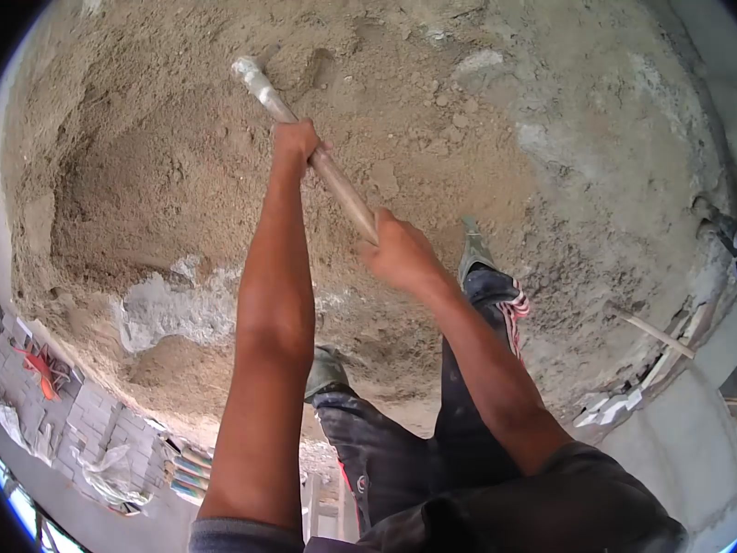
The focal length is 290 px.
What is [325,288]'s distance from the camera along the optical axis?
77.2cm

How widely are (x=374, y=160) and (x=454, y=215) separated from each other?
9.10 inches

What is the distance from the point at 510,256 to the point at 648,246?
777 mm

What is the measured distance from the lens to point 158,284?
78.1cm

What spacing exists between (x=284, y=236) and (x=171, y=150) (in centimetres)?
67.7

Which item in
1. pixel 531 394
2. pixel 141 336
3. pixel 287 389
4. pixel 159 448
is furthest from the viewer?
pixel 159 448

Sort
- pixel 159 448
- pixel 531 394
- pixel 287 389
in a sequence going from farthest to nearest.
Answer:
1. pixel 159 448
2. pixel 531 394
3. pixel 287 389

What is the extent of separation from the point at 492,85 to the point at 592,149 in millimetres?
404

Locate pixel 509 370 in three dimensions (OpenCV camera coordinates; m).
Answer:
(0.159, 0.107, 0.282)

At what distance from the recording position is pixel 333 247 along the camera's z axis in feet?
2.107

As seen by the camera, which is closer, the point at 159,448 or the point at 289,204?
the point at 289,204

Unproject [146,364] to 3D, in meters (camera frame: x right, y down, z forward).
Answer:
(-1.046, 0.399, 0.975)

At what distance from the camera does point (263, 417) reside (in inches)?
7.64

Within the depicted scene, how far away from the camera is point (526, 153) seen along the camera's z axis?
732 millimetres

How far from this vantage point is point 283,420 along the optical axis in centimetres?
20.6

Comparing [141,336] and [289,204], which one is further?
[141,336]

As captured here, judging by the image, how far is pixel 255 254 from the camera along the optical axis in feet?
0.947

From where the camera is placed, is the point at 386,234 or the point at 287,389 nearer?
the point at 287,389

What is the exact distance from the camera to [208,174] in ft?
2.244

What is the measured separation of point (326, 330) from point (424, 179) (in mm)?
492

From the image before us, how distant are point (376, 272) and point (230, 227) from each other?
63.8 cm

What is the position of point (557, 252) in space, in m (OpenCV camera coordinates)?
(0.710, -0.094, 0.898)

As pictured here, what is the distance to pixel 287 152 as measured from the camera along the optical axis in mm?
341
